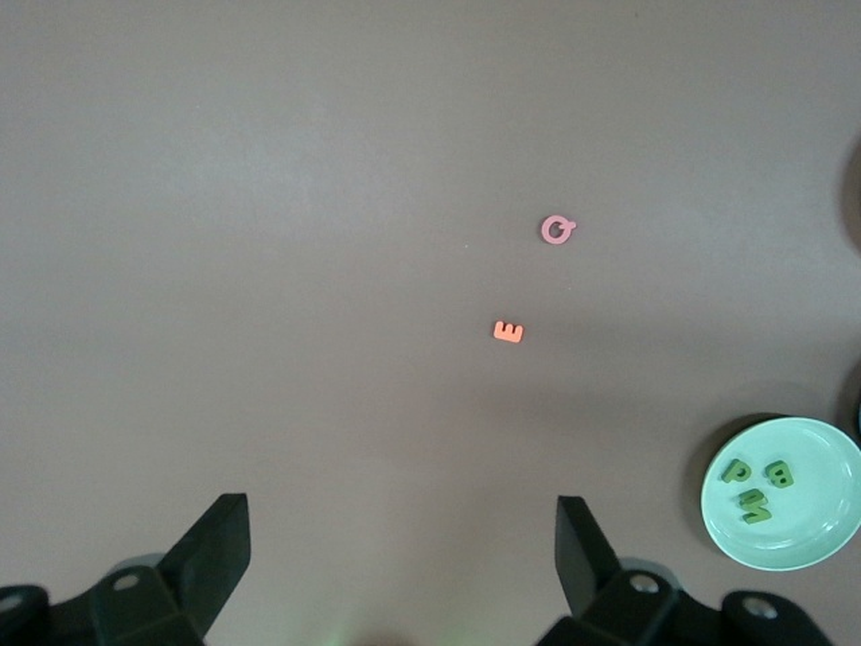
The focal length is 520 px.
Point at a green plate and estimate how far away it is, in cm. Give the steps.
Location: (814, 512)
Endpoints: (780, 419), (780, 569)
Size in pixels = 569 − 419 = 150 px
True size ≈ 19.2 cm
Depth = focal length × true size / size in pixels = 520 × 19.2 / 150 = 66.6 cm
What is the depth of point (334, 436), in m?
0.65
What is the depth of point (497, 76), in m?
0.57
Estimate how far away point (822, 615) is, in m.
0.67
